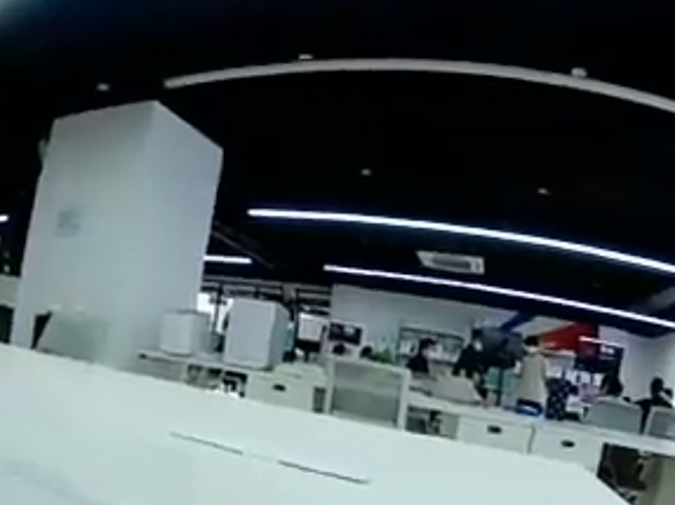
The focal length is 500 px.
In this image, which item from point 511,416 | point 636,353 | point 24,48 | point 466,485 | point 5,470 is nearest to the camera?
point 5,470

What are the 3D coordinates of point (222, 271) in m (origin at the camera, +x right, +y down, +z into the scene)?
(-1.277, 0.202, 5.438)

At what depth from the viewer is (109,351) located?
9.392 feet

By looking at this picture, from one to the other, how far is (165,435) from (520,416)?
2.313m

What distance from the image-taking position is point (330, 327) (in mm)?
5398

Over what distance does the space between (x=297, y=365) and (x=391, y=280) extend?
3.092 metres

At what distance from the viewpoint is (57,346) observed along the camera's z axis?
1.850m

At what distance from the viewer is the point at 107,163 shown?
332.4 centimetres

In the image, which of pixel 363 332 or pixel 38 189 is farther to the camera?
pixel 363 332

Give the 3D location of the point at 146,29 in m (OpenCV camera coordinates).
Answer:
(-1.066, -1.460, 2.735)

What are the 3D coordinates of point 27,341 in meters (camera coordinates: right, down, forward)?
(-2.237, 0.580, 3.053)

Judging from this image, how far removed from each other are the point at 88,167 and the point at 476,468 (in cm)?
345.6

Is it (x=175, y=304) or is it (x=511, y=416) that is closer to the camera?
(x=511, y=416)

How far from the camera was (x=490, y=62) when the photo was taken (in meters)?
2.774

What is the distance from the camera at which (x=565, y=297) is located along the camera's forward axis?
5.666 m

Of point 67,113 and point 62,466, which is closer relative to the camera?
point 62,466

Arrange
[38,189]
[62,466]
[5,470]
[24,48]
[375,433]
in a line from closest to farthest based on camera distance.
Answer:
[5,470] < [62,466] < [375,433] < [24,48] < [38,189]

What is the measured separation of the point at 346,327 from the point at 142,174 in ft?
10.575

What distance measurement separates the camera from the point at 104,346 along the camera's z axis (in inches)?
111.05

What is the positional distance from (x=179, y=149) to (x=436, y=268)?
10.490 feet

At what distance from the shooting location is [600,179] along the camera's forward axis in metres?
3.734

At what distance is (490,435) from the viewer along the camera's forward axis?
2.236 meters

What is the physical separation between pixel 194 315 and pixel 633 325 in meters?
5.480
